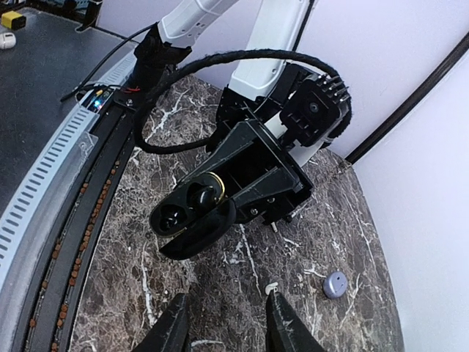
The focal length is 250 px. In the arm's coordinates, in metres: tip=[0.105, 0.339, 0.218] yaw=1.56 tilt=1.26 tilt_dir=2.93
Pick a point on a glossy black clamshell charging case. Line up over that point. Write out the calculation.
Glossy black clamshell charging case: at (192, 214)
Where the gripper would land: (130, 335)
Error right in the picture ≈ -0.009 m, ignoring height (the point only appears right of the landing spot because of the viewpoint)
Error up in the picture ≈ 0.058 m
Picture right, in the arm's axes = (cos(yaw), sin(yaw)) = (cos(1.56), sin(1.56)) = (0.011, 1.000)
Picture up, in the arm's axes = (-sin(yaw), cos(yaw)) = (-1.000, 0.011)
Move = error right · picture right + error up · picture up = -0.009 · (0.011, 1.000) + 0.058 · (-1.000, 0.011) = (-0.058, -0.008) m
Target = tip + move = (0.105, 0.339) + (-0.058, -0.008) = (0.047, 0.331) m
Distance to move = √((-0.058)² + (-0.008)²) = 0.059 m
Already lined up (within 0.02 m)? 0.059 ≥ 0.02, so no
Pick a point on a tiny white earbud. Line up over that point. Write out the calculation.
Tiny white earbud: at (270, 287)
Where the gripper would land: (130, 335)
Error right in the picture ≈ 0.196 m
Error up in the picture ≈ 0.096 m
Picture right, in the arm's axes = (cos(yaw), sin(yaw)) = (cos(1.56), sin(1.56)) = (0.011, 1.000)
Picture up, in the arm's axes = (-sin(yaw), cos(yaw)) = (-1.000, 0.011)
Move = error right · picture right + error up · picture up = 0.196 · (0.011, 1.000) + 0.096 · (-1.000, 0.011) = (-0.094, 0.197) m
Target = tip + move = (0.105, 0.339) + (-0.094, 0.197) = (0.011, 0.536) m
Distance to move = √((-0.094)² + 0.197²) = 0.218 m
Already lined up (within 0.02 m)? 0.218 ≥ 0.02, so no
